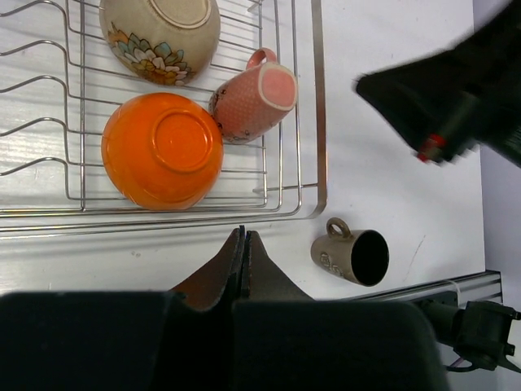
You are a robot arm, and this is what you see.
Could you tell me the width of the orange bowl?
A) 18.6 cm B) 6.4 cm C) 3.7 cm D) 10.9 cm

D) 10.9 cm

